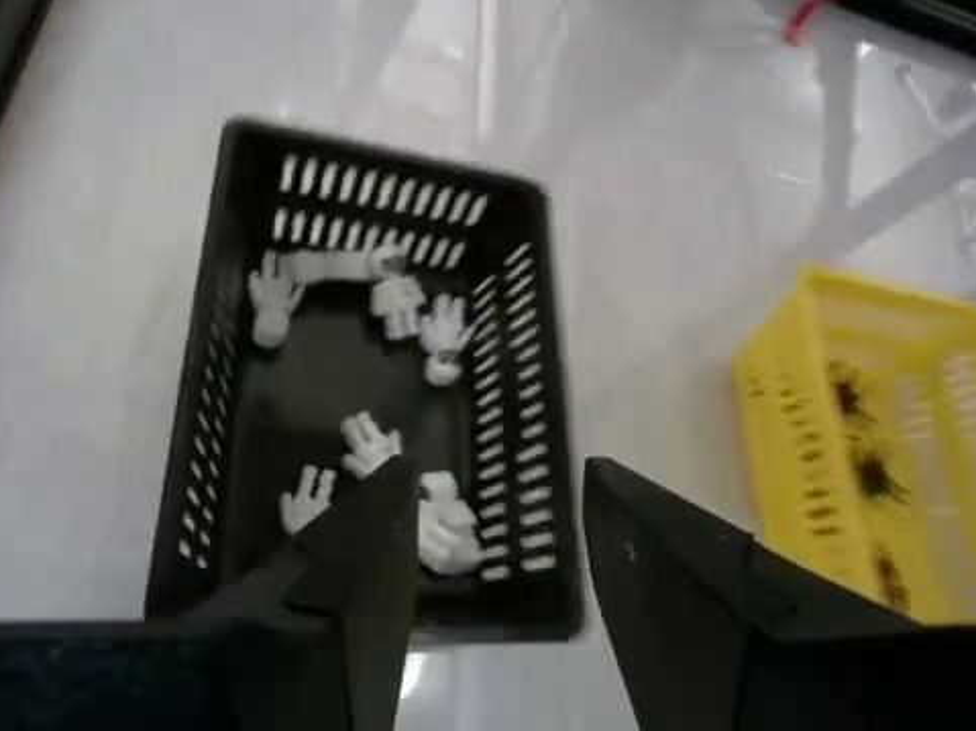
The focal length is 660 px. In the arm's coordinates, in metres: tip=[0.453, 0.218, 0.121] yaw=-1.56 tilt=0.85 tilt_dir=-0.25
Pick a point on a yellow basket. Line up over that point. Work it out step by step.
Yellow basket: pixel (948, 538)
Where the gripper would land: (369, 593)
Gap right in the image ≈ 0.255 m
Gap up in the image ≈ 0.030 m
Image right, in the arm's axes = (cos(yaw), sin(yaw)) = (cos(-1.56), sin(-1.56)) = (0.011, -1.000)
Image up, in the arm's axes = (-sin(yaw), cos(yaw)) = (1.000, 0.011)
Move = gap right × image right + gap up × image up = 0.255 × (0.011, -1.000) + 0.030 × (1.000, 0.011) = (0.033, -0.255) m
New position = tip + move = (0.453, 0.218) + (0.033, -0.255) = (0.486, -0.037) m
Distance to move = √(0.033² + (-0.255)²) = 0.257 m
Lined up to begin with (within 0.02 m)? 0.257 ≥ 0.02, so no
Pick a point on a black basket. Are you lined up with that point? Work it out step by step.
Black basket: pixel (312, 192)
Where the gripper would land: (369, 593)
Gap right in the image ≈ -0.034 m
Gap up in the image ≈ 0.129 m
Image right, in the arm's axes = (cos(yaw), sin(yaw)) = (cos(-1.56), sin(-1.56)) = (0.011, -1.000)
Image up, in the arm's axes = (-sin(yaw), cos(yaw)) = (1.000, 0.011)
Move = gap right × image right + gap up × image up = -0.034 × (0.011, -1.000) + 0.129 × (1.000, 0.011) = (0.129, 0.035) m
New position = tip + move = (0.453, 0.218) + (0.129, 0.035) = (0.582, 0.253) m
Distance to move = √(0.129² + 0.035²) = 0.134 m
Lined up (within 0.02 m)? 0.134 ≥ 0.02, so no
